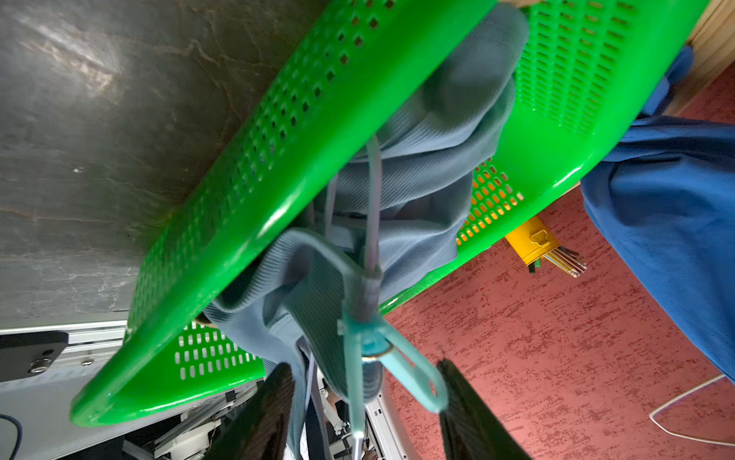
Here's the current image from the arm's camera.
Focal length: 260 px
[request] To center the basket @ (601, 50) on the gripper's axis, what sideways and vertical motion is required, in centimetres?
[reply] 11.9 cm right, 10.4 cm up
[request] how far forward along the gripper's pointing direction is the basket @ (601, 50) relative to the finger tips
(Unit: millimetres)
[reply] 91 mm
